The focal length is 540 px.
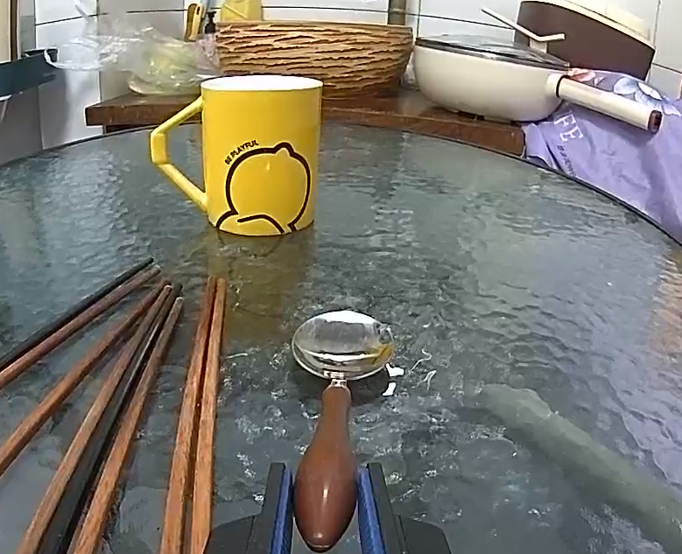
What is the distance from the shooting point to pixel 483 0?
114.6cm

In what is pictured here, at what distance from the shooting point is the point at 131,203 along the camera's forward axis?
1.436ft

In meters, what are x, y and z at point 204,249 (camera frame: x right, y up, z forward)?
(-0.092, 0.019, 0.358)

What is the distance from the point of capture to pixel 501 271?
0.354m

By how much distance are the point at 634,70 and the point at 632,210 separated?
0.635 metres

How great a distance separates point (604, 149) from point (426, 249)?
0.576 m

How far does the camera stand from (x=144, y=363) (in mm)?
239

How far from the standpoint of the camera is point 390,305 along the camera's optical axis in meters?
0.305

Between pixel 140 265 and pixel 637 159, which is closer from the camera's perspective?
pixel 140 265

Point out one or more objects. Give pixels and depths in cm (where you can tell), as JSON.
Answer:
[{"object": "yellow mug", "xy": [266, 155], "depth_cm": 35.4}, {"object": "brown wooden handle", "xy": [327, 466], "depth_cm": 12.5}, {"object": "round glass counter", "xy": [543, 299]}]

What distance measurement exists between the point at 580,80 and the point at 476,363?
2.521ft

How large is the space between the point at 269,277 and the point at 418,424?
14.6cm

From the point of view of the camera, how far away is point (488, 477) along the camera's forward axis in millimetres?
191

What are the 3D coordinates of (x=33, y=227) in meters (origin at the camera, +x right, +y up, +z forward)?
(-0.250, 0.046, 0.390)

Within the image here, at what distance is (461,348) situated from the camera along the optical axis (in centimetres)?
27.0

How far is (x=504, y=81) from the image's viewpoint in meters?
0.815

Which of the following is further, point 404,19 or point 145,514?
point 404,19

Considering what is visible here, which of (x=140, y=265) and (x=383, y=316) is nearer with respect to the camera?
(x=383, y=316)
